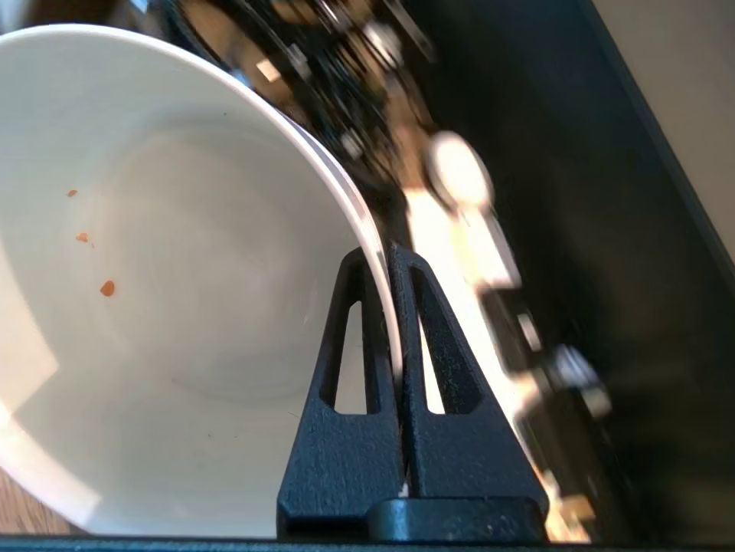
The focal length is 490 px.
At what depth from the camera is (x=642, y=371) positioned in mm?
573

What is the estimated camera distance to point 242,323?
0.169m

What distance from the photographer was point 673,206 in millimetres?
565

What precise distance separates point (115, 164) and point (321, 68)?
41.4 cm

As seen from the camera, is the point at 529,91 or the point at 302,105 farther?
the point at 529,91

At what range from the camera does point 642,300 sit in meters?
0.587

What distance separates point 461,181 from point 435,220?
66 millimetres

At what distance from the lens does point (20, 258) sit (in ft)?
0.491

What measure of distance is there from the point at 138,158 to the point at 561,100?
61.3 centimetres

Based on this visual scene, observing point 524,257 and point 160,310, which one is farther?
point 524,257

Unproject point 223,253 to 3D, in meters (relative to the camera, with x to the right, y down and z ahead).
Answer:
(-0.048, -0.007, 0.160)

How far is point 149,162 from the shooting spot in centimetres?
14.5

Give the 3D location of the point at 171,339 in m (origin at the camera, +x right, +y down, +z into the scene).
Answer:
(-0.071, 0.023, 0.174)

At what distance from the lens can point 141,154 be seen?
14.3 cm

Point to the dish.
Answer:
(122,291)

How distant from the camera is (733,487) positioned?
526 mm

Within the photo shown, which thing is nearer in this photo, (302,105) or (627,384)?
(302,105)

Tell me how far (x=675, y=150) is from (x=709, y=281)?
0.490ft
